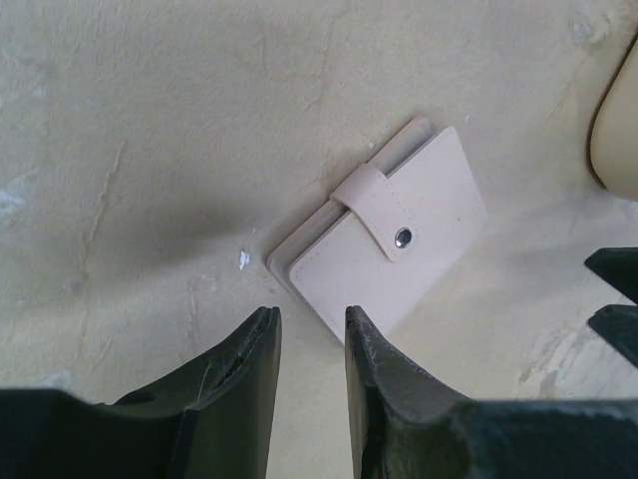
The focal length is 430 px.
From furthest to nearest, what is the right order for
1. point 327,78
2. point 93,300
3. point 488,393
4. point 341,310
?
point 488,393 → point 341,310 → point 327,78 → point 93,300

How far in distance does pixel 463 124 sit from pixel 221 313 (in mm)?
156

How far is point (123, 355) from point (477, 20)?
22.2 centimetres

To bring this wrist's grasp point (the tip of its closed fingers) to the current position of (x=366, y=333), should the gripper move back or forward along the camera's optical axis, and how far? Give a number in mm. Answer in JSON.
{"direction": "back", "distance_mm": 37}

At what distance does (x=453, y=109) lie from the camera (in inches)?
8.58

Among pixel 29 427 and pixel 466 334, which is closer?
pixel 29 427

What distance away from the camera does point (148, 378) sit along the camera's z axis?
0.176m

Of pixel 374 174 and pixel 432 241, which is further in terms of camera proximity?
pixel 432 241

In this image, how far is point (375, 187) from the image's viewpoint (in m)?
0.187

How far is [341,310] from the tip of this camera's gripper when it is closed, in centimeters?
5.3

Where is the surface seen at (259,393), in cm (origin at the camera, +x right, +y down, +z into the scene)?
(-1.4, 3.7, 10.3)

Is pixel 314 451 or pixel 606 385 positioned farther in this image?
pixel 606 385

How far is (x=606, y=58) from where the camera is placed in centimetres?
27.4

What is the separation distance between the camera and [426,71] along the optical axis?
203 millimetres

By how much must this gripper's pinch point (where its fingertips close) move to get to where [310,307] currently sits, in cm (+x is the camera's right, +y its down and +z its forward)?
(-0.1, 0.5, 4.7)

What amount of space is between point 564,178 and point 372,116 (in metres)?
0.173

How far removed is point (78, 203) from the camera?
145 mm

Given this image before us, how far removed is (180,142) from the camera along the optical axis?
0.513 ft

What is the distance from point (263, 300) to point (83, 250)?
7.5 centimetres

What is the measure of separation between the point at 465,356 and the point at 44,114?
0.269m

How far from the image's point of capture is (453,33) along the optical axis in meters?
0.204

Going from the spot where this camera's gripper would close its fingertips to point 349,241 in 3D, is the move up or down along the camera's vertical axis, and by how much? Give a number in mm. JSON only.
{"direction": "up", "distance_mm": 25}

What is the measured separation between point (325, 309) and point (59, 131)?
0.122 metres

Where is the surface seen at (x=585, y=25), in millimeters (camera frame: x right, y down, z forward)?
(162, -130, 253)

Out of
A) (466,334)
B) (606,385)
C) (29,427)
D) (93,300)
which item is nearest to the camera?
(29,427)

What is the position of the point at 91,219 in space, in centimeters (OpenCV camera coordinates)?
(-7.8, -0.7, 14.9)

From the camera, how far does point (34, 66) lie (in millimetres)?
129
